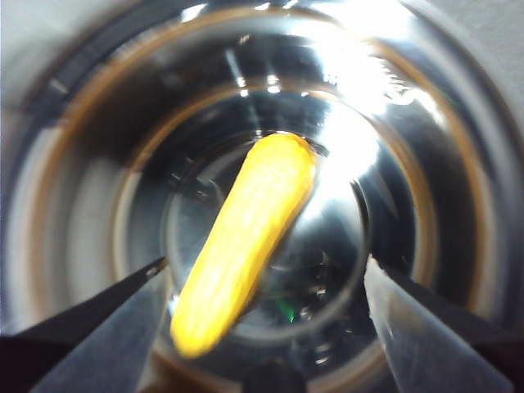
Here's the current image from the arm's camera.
What's the minimum gripper opening that fits around the corn seen at column 270, row 191?
About 0.035 m
I'd like the distance from the camera to the corn seen at column 270, row 191.
About 0.194 m
What is the true length of the corn seen at column 270, row 191, not its size in pixels?
About 0.131 m
